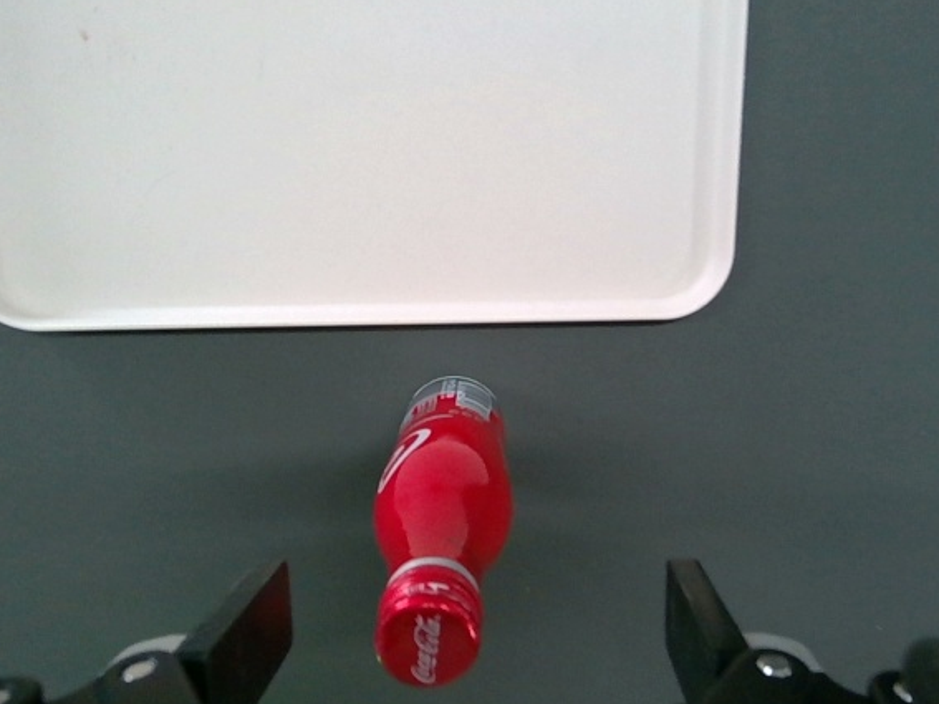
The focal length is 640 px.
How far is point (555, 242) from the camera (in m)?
0.323
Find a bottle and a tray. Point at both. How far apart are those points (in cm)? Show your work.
Bottle: at (443, 501), depth ~ 21.0 cm
Tray: at (255, 139), depth ~ 30.4 cm
Gap across the image ~ 18.1 cm
Depth gap = 30.4 - 21.0 = 9.4 cm
Straight-line distance = sqrt(gap across the image**2 + depth gap**2) = sqrt(18.1**2 + 9.4**2) = 20.4 cm
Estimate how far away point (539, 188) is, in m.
0.317
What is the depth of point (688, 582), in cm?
12.4
